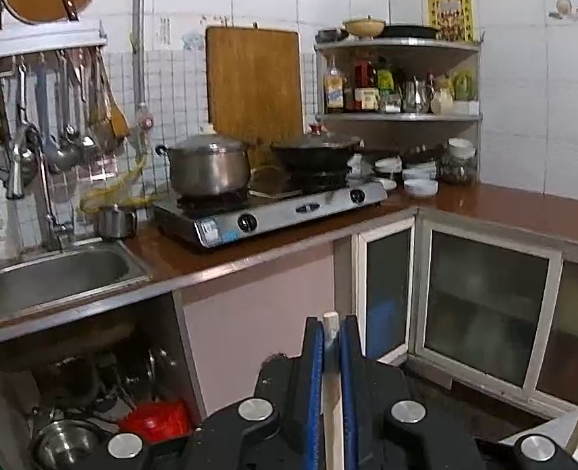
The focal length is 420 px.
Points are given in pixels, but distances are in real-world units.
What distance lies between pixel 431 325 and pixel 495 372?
1.052 ft

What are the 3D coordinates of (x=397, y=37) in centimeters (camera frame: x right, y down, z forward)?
(44.5, -83.9, 158.7)

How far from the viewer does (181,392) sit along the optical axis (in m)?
1.130

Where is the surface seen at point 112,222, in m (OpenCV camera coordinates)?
(-0.569, -0.038, 1.259)

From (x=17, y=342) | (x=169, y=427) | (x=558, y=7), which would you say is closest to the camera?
(x=17, y=342)

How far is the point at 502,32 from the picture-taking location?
4.985ft

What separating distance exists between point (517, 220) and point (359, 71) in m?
0.947

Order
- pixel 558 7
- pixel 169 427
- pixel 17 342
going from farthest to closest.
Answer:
pixel 558 7
pixel 169 427
pixel 17 342

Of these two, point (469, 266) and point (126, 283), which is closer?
point (126, 283)

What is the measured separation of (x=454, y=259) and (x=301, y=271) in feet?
1.854

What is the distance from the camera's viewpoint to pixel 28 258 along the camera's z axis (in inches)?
43.00

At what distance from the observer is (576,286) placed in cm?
104.6

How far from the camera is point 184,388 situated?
110.0 centimetres

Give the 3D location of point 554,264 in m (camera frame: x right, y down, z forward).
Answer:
(0.789, 0.092, 1.065)

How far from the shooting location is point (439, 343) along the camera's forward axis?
1544 millimetres

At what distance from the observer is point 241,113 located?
1.579 meters

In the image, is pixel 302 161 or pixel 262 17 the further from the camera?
pixel 262 17

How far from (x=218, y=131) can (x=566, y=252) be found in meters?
1.272

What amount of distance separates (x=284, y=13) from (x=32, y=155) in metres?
1.169

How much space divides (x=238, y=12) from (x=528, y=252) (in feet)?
4.523

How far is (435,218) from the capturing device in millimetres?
1398

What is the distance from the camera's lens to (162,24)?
4.339ft

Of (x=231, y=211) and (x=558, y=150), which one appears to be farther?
(x=558, y=150)
